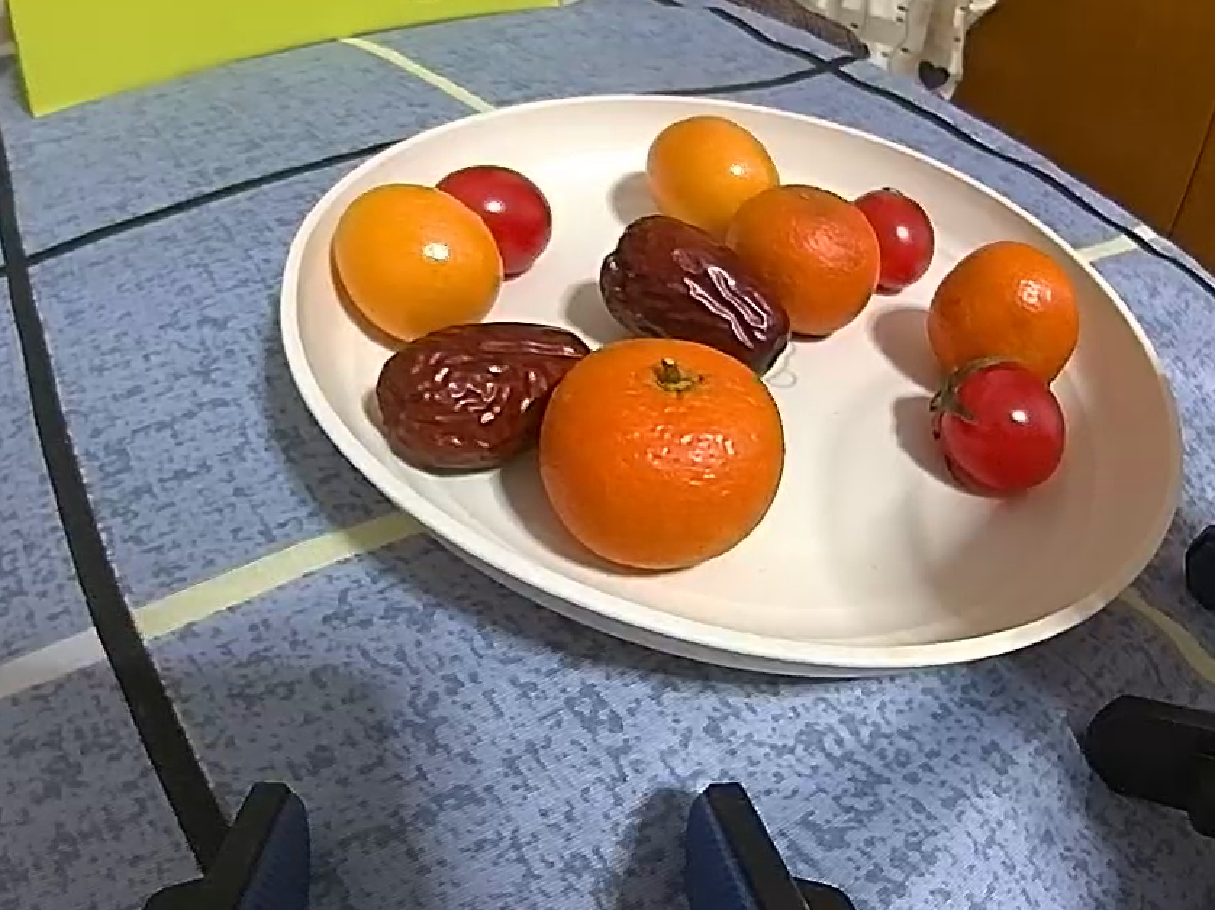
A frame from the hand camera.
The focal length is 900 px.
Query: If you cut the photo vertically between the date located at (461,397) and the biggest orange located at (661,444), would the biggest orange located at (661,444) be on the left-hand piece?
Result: no
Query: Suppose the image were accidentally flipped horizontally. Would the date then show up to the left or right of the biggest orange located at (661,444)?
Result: right
